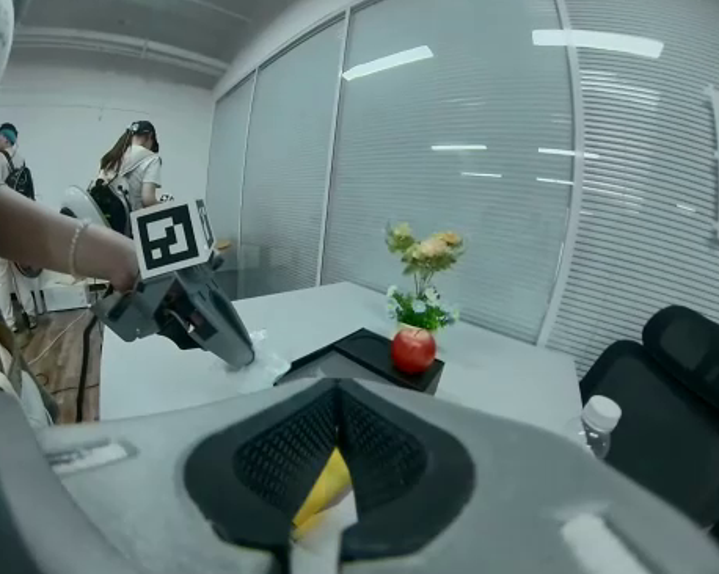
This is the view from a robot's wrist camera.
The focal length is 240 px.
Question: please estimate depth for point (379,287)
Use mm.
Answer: I'd estimate 1128 mm.

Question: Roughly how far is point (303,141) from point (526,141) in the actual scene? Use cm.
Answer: roughly 121.7 cm

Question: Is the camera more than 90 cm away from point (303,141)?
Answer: yes

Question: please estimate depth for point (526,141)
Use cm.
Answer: About 64.7 cm.

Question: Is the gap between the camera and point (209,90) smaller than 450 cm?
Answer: yes

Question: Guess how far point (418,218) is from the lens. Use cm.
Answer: 95.4 cm from the camera.

